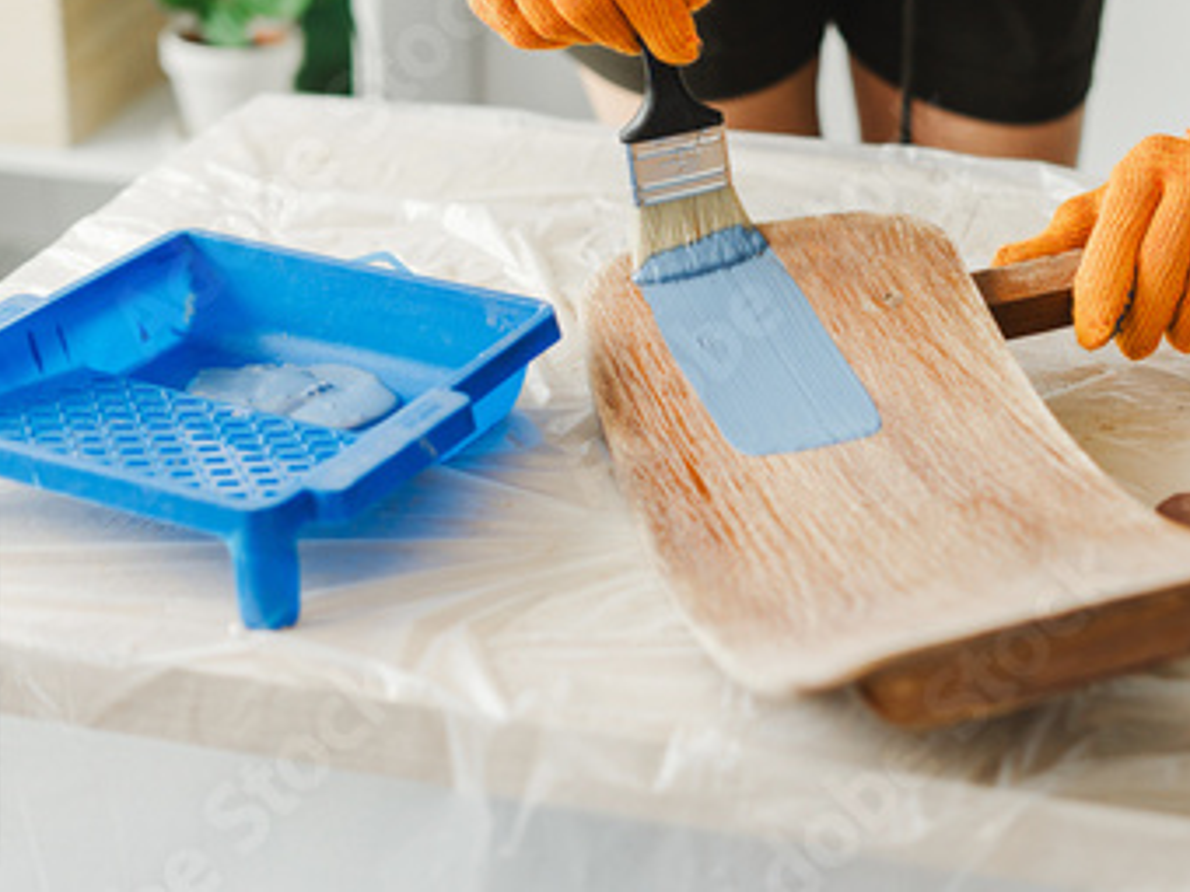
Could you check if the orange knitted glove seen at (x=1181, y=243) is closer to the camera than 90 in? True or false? True
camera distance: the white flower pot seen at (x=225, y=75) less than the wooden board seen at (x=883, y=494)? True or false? False
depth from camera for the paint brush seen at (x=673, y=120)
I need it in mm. 1168 mm
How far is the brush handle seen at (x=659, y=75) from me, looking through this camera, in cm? 115.9 cm
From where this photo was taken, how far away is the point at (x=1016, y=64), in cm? 159.5 cm
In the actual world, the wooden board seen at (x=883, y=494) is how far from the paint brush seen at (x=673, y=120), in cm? 22.8 cm
